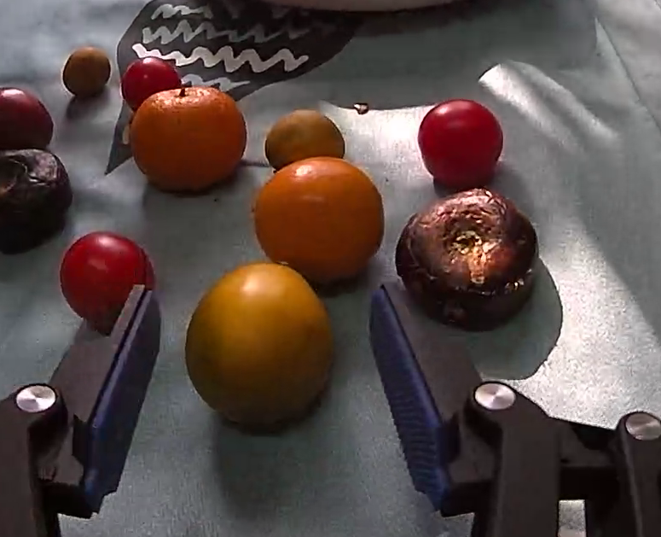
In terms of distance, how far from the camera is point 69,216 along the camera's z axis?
0.627 feet

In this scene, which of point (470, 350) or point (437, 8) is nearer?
point (470, 350)

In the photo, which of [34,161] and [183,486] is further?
[34,161]

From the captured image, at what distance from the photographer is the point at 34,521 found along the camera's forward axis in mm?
54

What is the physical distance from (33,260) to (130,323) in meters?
0.106

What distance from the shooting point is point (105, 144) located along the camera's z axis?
0.716 ft

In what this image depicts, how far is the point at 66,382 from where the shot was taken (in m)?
0.084

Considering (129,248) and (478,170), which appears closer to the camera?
(129,248)

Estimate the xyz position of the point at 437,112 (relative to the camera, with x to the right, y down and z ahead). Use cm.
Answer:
(3.9, -5.4, 17.8)

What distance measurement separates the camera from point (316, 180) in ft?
0.488

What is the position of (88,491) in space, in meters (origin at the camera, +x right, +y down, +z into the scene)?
(-0.034, 0.035, 0.067)

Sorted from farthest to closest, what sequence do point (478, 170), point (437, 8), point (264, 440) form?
point (437, 8) > point (478, 170) > point (264, 440)

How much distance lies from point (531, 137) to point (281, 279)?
12.1 cm

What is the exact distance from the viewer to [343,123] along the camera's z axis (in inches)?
8.47

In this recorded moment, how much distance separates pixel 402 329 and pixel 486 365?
0.049m

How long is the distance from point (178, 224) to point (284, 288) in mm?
74

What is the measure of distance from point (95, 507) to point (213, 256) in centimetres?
11.4

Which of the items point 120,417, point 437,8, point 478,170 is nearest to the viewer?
point 120,417

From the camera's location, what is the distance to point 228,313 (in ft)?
0.409

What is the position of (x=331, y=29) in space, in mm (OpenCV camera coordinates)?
(2, -126, 258)

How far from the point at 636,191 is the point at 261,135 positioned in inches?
6.06

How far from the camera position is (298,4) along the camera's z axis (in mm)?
252

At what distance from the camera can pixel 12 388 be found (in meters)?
0.145
